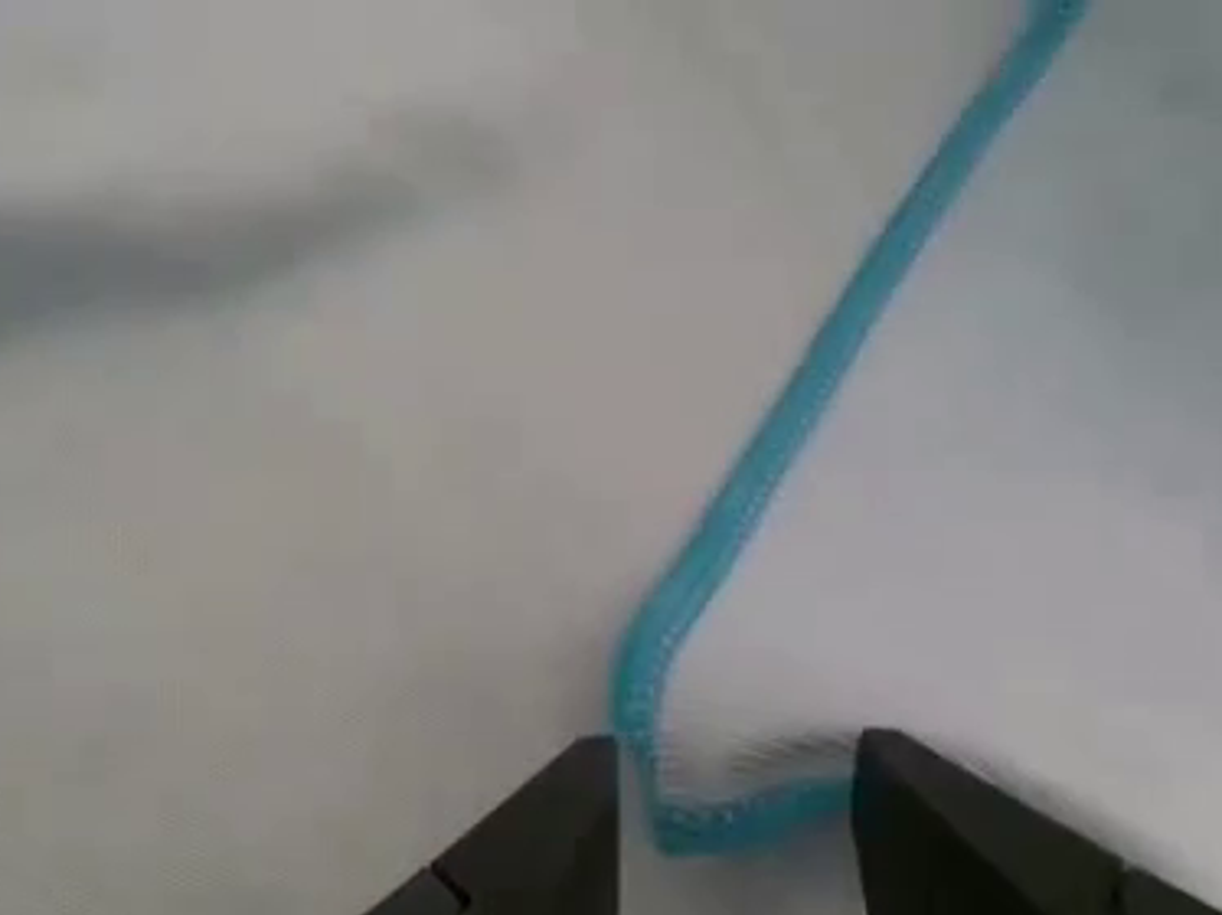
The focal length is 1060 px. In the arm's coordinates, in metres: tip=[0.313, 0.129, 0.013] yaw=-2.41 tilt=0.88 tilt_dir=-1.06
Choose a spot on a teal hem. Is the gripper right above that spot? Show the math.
Teal hem: pixel (704, 828)
Spot straight below the gripper: (662, 839)
Error right in the picture ~ 0.006 m
Error up in the picture ~ 0.002 m
Picture right, in the arm's axes = (cos(yaw), sin(yaw)) = (cos(-2.41), sin(-2.41)) = (-0.744, -0.668)
Picture up, in the arm's axes = (-sin(yaw), cos(yaw)) = (0.668, -0.744)
Move = error right * picture right + error up * picture up = 0.006 * (-0.744, -0.668) + 0.002 * (0.668, -0.744) = (-0.003, -0.005) m
Goal = tip + move = (0.313, 0.129) + (-0.003, -0.005) = (0.310, 0.124) m
Distance to move = sqrt((-0.003)**2 + (-0.005)**2) = 0.006 m
Lined up (within 0.02 m)? 0.006 < 0.02, so yes
